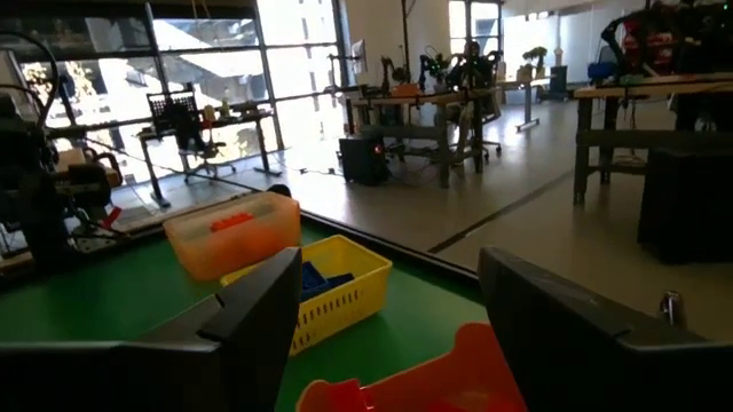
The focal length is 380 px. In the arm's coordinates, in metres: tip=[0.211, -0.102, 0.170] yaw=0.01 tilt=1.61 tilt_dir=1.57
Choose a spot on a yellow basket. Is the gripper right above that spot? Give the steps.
Yellow basket: at (339, 256)
Going straight down, the gripper lands: below the picture
Gap right in the picture ~ -0.056 m
Gap up in the picture ~ 0.327 m
Picture right, in the arm's axes = (cos(yaw), sin(yaw)) = (cos(0.01), sin(0.01)) = (1.000, 0.010)
Picture up, in the arm's axes = (-sin(yaw), cos(yaw)) = (-0.010, 1.000)
Move = gap right * picture right + gap up * picture up = -0.056 * (1.000, 0.010) + 0.327 * (-0.010, 1.000) = (-0.059, 0.326) m
New position = tip + move = (0.211, -0.102) + (-0.059, 0.326) = (0.152, 0.224) m
Length of the move = sqrt((-0.059)**2 + 0.326**2) = 0.331 m
Lined up (within 0.02 m)? 0.331 >= 0.02, so no
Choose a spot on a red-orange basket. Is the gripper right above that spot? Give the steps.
Red-orange basket: at (462, 382)
Going straight down, the gripper lands: below the picture
Gap right in the picture ~ 0.048 m
Gap up in the picture ~ 0.126 m
Picture right, in the arm's axes = (cos(yaw), sin(yaw)) = (cos(0.01), sin(0.01)) = (1.000, 0.010)
Picture up, in the arm's axes = (-sin(yaw), cos(yaw)) = (-0.010, 1.000)
Move = gap right * picture right + gap up * picture up = 0.048 * (1.000, 0.010) + 0.126 * (-0.010, 1.000) = (0.047, 0.126) m
New position = tip + move = (0.211, -0.102) + (0.047, 0.126) = (0.258, 0.024) m
Length of the move = sqrt(0.047**2 + 0.126**2) = 0.134 m
Lined up (within 0.02 m)? 0.134 >= 0.02, so no
